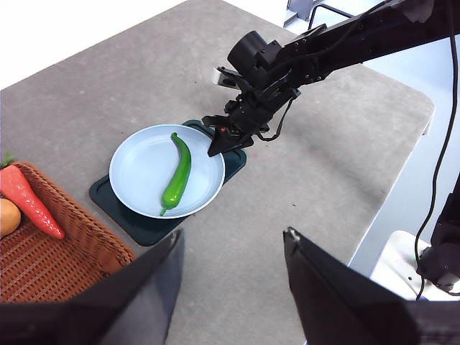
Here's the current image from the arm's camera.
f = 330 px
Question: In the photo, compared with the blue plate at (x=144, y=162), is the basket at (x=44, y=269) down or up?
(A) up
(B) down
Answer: B

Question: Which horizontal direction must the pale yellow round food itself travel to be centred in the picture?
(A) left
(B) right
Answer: B

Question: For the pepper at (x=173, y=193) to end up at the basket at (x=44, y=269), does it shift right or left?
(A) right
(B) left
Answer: B

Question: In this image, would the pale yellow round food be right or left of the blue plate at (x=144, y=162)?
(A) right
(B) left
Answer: B

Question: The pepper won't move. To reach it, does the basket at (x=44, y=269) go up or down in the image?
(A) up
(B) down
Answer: A

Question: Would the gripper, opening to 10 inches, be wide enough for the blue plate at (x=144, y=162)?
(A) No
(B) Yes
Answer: B

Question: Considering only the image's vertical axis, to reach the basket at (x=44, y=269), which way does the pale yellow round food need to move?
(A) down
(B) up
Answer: A

